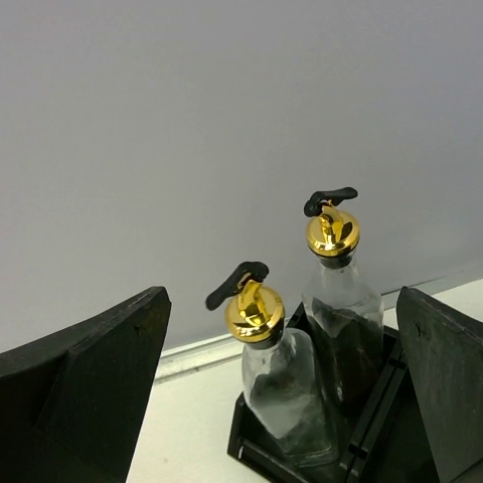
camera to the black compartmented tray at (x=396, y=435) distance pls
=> Around 0.405 metres.
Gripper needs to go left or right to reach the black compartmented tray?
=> Right, judging by the image.
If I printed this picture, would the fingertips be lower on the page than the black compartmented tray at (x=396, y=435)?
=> No.
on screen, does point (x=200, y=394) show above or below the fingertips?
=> In the photo, point (x=200, y=394) is below the fingertips.
